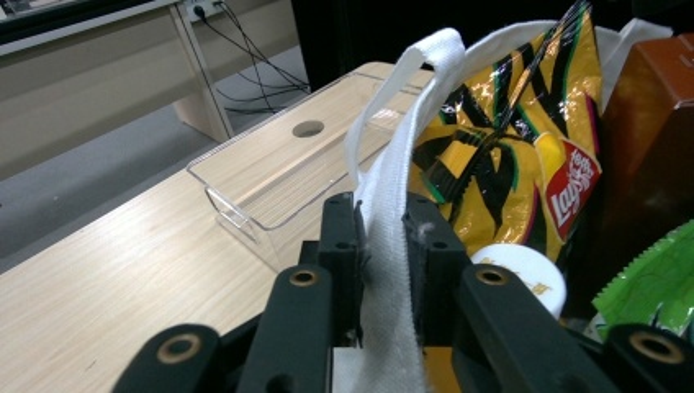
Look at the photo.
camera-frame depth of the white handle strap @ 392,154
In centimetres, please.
10.4 centimetres.

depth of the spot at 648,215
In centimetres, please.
16.3 centimetres.

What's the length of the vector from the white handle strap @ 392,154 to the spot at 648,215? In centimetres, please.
14.2 centimetres.

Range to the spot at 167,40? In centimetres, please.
142.5 centimetres.

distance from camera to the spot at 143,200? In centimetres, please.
46.2 centimetres.

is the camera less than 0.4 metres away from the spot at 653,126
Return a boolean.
True

